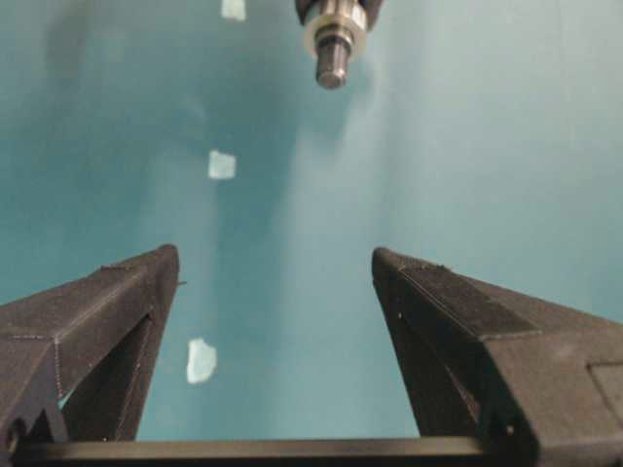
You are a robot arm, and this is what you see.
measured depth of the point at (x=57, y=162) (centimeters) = 26
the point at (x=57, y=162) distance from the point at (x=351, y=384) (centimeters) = 15
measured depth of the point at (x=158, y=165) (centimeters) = 27
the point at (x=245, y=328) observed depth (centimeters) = 26
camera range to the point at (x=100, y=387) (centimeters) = 12
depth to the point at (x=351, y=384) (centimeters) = 25
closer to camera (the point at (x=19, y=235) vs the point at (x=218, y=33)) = point at (x=19, y=235)
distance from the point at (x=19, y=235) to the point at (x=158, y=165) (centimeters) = 6
